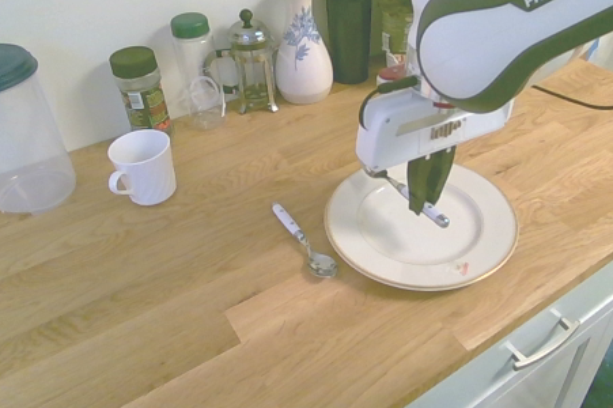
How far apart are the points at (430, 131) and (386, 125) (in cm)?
6.3
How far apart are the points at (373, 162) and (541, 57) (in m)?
0.237
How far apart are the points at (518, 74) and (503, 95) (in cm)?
2.2
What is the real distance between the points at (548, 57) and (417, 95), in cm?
20.6
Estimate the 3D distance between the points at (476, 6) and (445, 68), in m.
0.050
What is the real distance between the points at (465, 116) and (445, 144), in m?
0.039
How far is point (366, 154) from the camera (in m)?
0.560
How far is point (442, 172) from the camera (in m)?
0.642
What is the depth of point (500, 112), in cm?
62.6
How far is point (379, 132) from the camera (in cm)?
54.3
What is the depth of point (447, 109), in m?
0.561
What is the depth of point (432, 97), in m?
0.542
